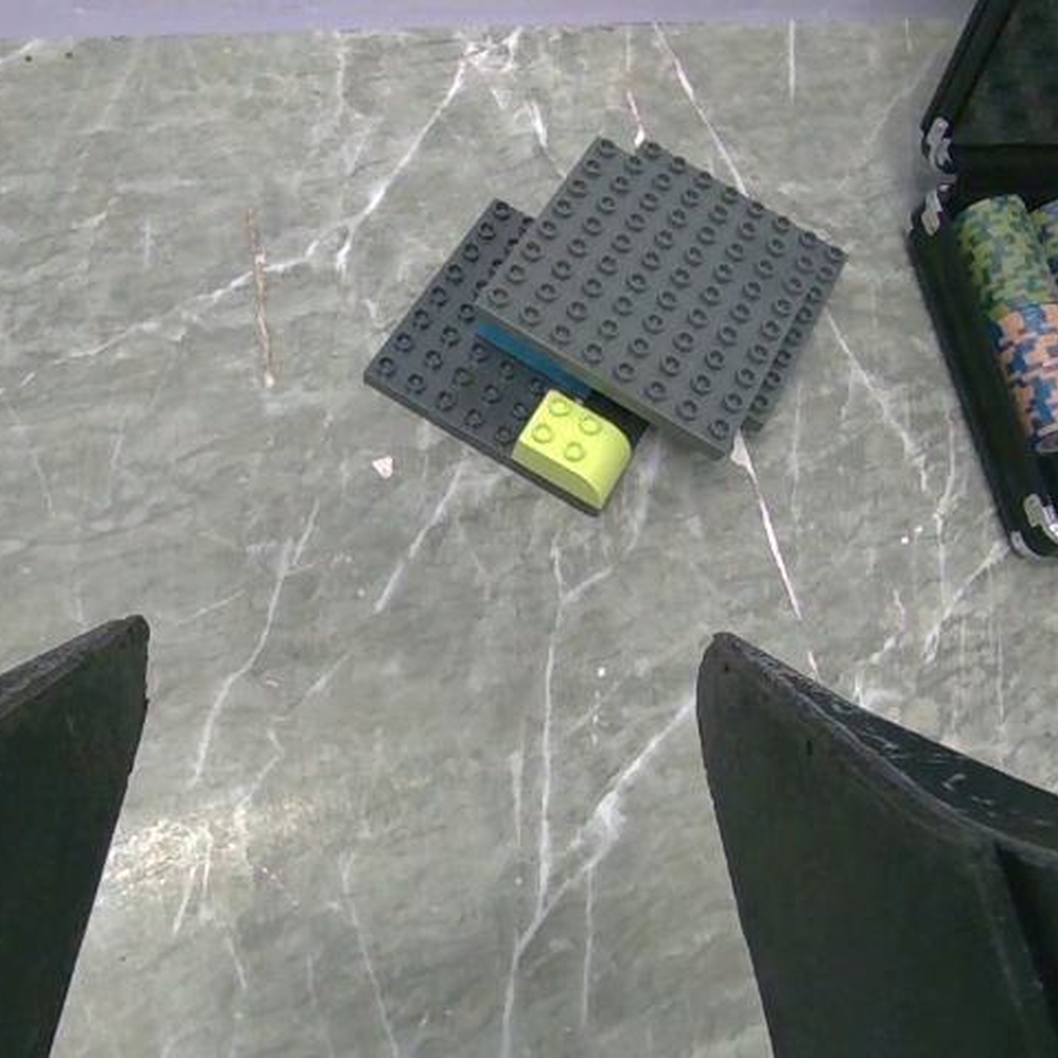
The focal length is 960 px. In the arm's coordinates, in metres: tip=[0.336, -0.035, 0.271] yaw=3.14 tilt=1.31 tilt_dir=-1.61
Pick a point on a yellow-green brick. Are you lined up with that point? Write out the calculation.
Yellow-green brick: at (574, 450)
Going straight down, the gripper lands at: (353, 835)
Error right in the image ≈ 0.089 m
Error up in the image ≈ 0.163 m
Image right, in the arm's axes = (cos(yaw), sin(yaw)) = (cos(3.14), sin(3.14)) = (-1.000, 0.002)
Image up, in the arm's axes = (-sin(yaw), cos(yaw)) = (-0.002, -1.000)
Move = error right × image right + error up × image up = 0.089 × (-1.000, 0.002) + 0.163 × (-0.002, -1.000) = (-0.089, -0.163) m
New position = tip + move = (0.336, -0.035) + (-0.089, -0.163) = (0.247, -0.198) m
Length of the move = √((-0.089)² + (-0.163)²) = 0.186 m
Lined up (within 0.02 m)? 0.186 ≥ 0.02, so no
